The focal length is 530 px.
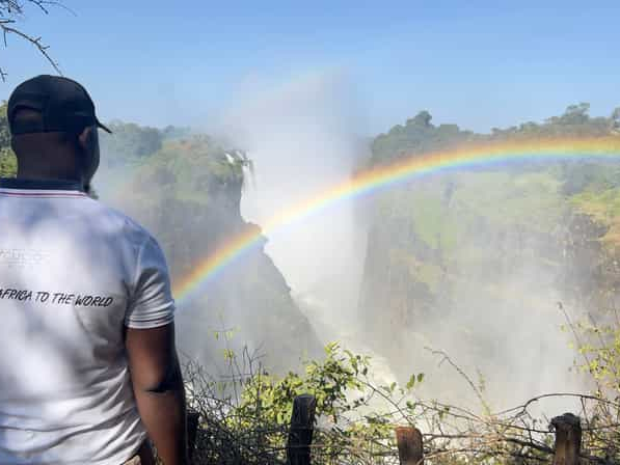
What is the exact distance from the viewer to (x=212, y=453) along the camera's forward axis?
10.8 ft

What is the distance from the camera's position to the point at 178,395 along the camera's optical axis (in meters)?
1.56

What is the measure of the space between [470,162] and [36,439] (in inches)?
1832

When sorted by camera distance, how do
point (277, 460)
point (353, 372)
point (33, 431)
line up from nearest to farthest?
point (33, 431) → point (277, 460) → point (353, 372)

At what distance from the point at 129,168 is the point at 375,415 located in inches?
1632

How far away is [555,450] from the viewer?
2.39m

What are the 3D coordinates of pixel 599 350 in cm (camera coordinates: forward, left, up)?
(484, -264, -107)

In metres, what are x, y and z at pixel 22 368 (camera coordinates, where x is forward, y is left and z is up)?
(1.36, 0.74, -0.35)

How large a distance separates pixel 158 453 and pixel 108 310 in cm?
52

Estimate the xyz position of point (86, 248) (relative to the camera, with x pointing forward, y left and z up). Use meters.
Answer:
(1.31, 0.55, -0.04)

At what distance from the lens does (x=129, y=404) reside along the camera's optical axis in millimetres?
1493

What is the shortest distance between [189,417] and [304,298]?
56703 millimetres

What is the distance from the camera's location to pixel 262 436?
11.4ft

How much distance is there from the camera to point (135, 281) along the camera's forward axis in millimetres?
1346

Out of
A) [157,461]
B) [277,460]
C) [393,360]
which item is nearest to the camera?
[157,461]

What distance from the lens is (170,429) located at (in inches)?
60.9

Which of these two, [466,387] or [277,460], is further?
[466,387]

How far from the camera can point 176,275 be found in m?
38.0

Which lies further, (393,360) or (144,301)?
(393,360)

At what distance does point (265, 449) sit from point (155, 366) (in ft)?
6.76

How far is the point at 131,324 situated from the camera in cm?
140

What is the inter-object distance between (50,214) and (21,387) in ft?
1.50

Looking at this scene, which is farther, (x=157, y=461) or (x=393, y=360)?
(x=393, y=360)
